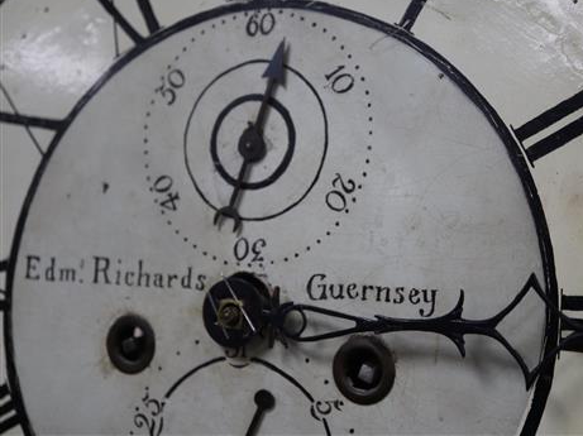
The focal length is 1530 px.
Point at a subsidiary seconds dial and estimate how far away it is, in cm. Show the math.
Position in the image: (287, 128)
Edges: (227, 264), (292, 9)
Apparent size = sqrt((292 - 227)**2 + (264 - 9)**2) = 263 px
Real size ~ 7.4 cm
Depth = focal length * real size / apparent size = 1530 * 7.4 / 263 = 43.0 cm
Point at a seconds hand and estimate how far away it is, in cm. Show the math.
Position in the image: (254, 138)
Edges: (219, 224), (282, 42)
Apparent size = sqrt((282 - 219)**2 + (224 - 42)**2) = 193 px
Real size ~ 5.4 cm
Depth = focal length * real size / apparent size = 1530 * 5.4 / 193 = 42.8 cm
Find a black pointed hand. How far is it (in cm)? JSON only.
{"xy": [443, 327], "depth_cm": 39.1}
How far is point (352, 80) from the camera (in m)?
0.42
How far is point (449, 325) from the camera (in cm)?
39.0
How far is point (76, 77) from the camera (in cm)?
46.8
